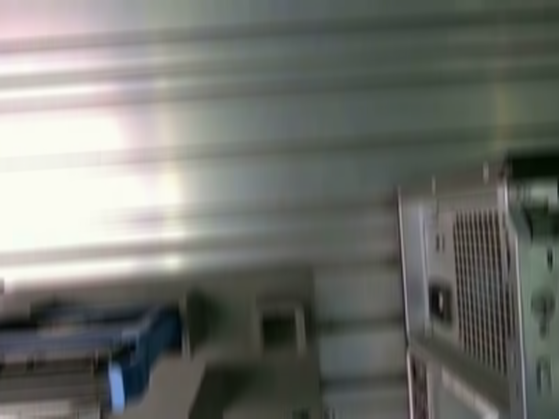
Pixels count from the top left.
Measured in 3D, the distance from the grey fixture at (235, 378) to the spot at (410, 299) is 12.7 centimetres.
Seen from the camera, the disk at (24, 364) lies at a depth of 21.2 centimetres.
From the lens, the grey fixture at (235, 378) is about 35.9 centimetres away.
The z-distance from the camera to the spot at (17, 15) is 37.0 centimetres.
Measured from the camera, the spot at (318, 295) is 36.9 centimetres away.
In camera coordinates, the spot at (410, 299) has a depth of 35.8 centimetres.
